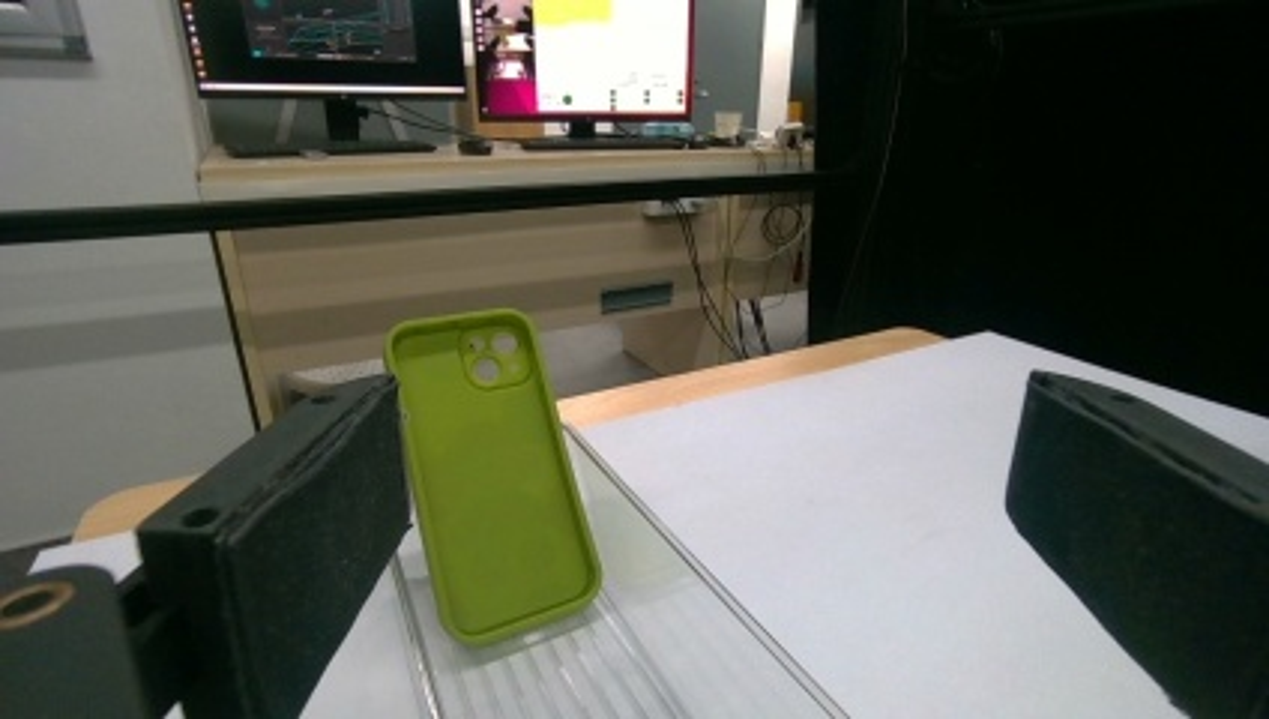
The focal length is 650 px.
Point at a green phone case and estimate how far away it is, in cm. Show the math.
Pixel: (510, 546)
Endpoints: (456, 317), (527, 626)
Apparent span = √((527 - 456)² + (626 - 317)²) = 317 px
Real span ≈ 15.2 cm
Depth = focal length · real span / apparent span = 650 · 15.2 / 317 = 31.2 cm
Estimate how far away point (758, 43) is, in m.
3.65
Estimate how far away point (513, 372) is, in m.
0.33
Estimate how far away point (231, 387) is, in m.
1.28
